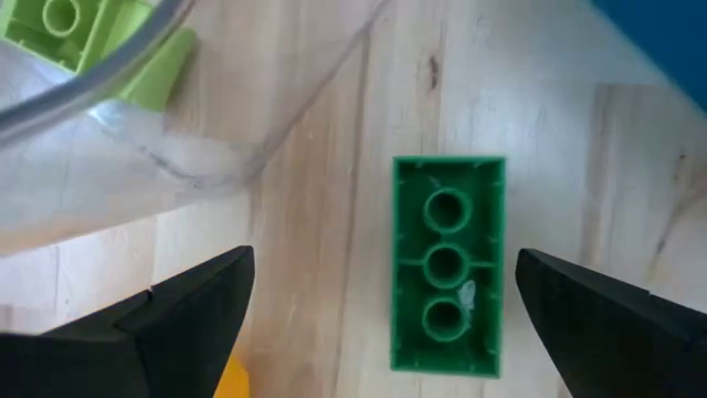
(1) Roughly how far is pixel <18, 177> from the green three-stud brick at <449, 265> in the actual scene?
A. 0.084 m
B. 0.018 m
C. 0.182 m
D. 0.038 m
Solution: C
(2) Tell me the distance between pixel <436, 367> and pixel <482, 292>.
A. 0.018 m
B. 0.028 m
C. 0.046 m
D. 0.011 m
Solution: B
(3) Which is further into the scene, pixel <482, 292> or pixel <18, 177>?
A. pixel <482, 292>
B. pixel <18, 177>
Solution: B
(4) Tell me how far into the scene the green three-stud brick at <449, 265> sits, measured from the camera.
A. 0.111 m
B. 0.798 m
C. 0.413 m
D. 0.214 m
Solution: A
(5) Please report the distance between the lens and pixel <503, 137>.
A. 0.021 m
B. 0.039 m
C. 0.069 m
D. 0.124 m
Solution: D
